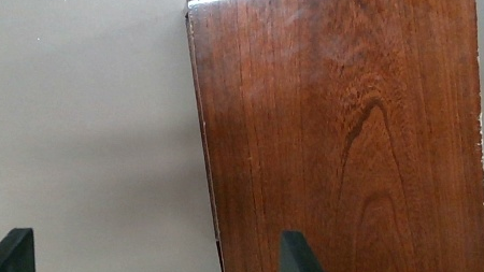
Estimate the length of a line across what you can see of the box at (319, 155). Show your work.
Actual span ≈ 25.8 cm
Edge pixels: (206, 162), (482, 147)
Span in the image = sqrt((482 - 206)^2 + (162 - 147)^2) = 276 px
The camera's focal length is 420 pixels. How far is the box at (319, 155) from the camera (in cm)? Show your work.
Distance from the camera = focal length * actual span / span in the image = 420 * 25.8 / 276 = 39.3 cm
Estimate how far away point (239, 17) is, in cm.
36.4
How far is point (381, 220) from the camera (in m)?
0.391
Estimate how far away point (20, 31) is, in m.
0.566
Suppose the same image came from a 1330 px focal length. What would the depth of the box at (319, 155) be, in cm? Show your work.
Distance from the camera = focal length * actual span / span in the image = 1330 * 25.8 / 276 = 124.3 cm
